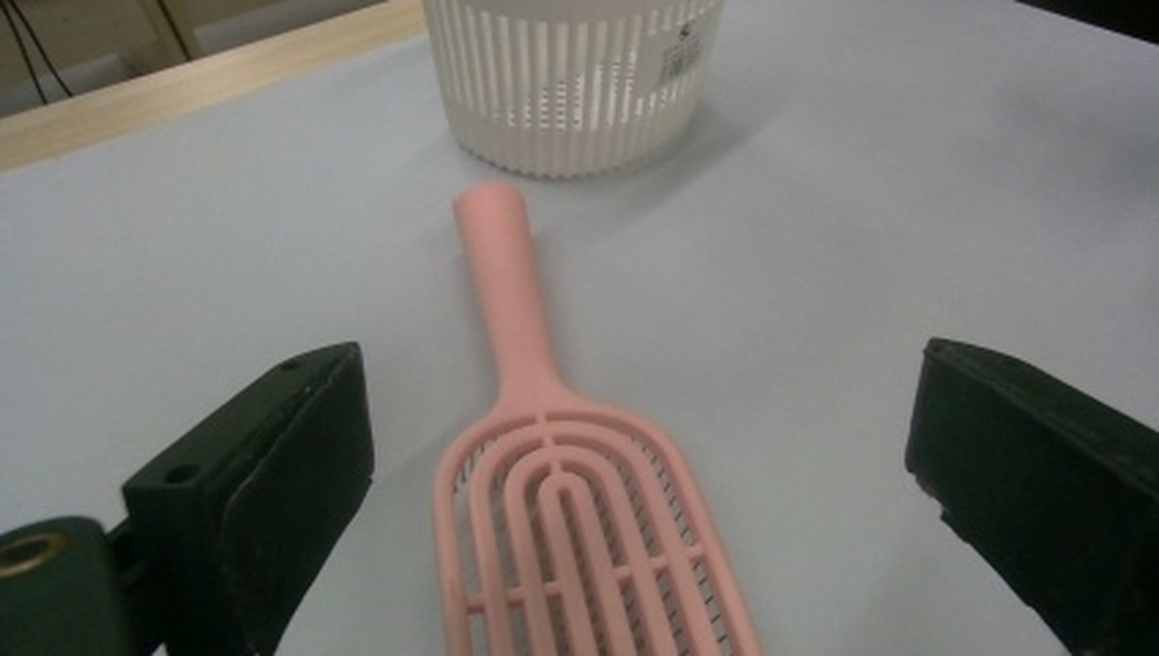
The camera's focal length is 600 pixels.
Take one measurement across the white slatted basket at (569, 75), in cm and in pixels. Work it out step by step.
True size ~ 12.8 cm
Opposite edges: (441, 88), (698, 88)
Apparent size = 698 - 441 = 257 px
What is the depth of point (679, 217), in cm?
28.9
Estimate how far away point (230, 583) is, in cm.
5.9
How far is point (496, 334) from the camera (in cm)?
20.9
